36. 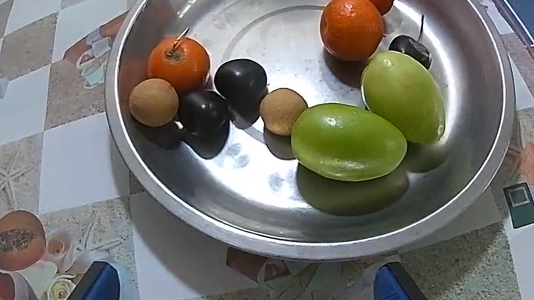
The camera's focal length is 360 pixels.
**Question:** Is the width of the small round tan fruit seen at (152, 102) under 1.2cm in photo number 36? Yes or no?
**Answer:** no

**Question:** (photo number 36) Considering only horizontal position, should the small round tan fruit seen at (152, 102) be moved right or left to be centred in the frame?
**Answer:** right

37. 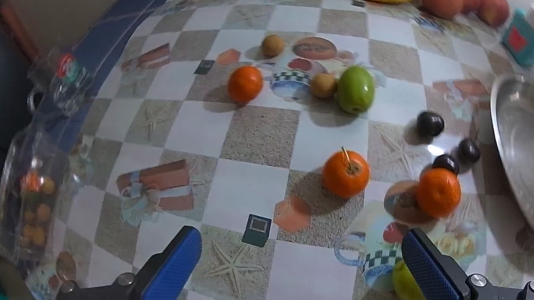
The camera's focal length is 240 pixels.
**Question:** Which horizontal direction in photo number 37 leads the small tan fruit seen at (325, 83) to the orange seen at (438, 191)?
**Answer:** right

